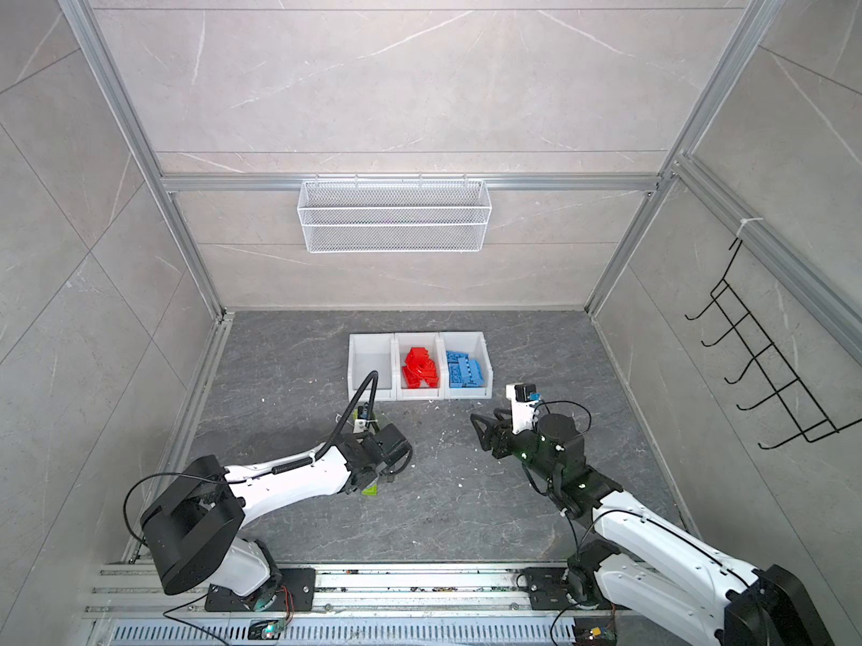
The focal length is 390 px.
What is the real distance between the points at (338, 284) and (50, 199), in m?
0.683
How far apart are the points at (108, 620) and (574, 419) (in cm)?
107.2
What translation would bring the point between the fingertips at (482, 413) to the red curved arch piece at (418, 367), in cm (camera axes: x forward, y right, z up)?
18.3, -12.1, 8.6
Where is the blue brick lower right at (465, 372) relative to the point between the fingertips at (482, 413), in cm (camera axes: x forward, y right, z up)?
18.3, 0.0, 7.3
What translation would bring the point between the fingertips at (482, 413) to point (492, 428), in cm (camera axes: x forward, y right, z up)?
-9.8, -0.6, -1.1
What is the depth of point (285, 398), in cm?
103.1
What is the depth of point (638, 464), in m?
0.917
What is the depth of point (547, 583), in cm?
75.4
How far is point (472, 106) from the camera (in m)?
0.821
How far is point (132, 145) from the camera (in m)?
0.849
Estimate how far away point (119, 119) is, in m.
0.809
